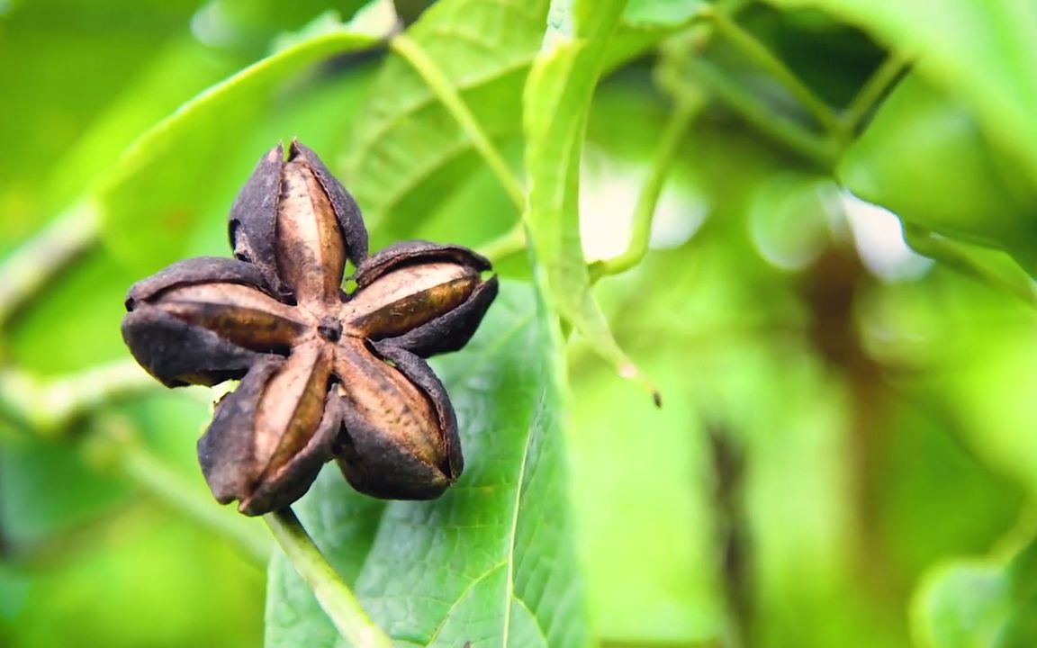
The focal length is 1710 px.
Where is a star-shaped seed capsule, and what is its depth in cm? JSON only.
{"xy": [312, 343], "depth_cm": 19.3}
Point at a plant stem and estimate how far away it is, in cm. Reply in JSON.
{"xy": [650, 191], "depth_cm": 23.3}
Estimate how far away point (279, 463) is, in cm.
18.4
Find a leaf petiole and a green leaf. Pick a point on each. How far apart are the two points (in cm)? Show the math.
Leaf petiole: at (459, 114), depth ≈ 22.7 cm
Green leaf: at (197, 152), depth ≈ 24.4 cm
Offset in the image plane ≈ 3.8 cm
Depth offset = 24.4 − 22.7 = 1.7 cm
Straight-line distance = √(offset in the image plane² + depth offset²) = √(3.8² + 1.7²) = 4.2 cm
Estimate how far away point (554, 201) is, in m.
0.189
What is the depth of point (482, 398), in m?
0.209
